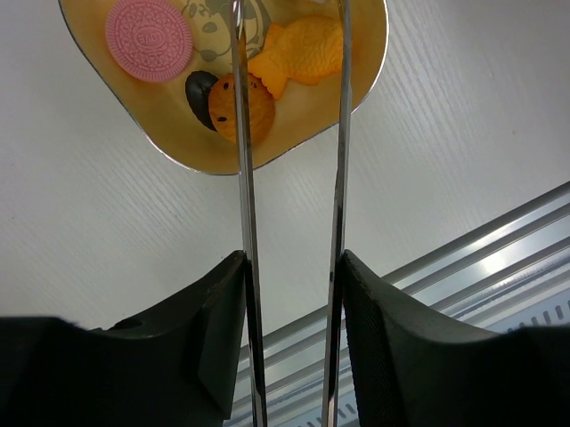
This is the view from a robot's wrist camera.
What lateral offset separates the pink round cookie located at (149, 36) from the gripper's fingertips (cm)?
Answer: Left by 7.8 centimetres.
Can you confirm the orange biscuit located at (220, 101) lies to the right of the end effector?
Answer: Nope.
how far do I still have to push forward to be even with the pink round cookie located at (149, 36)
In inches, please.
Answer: 4.4 inches.
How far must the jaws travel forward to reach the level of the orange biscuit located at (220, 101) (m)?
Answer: 0.093 metres.
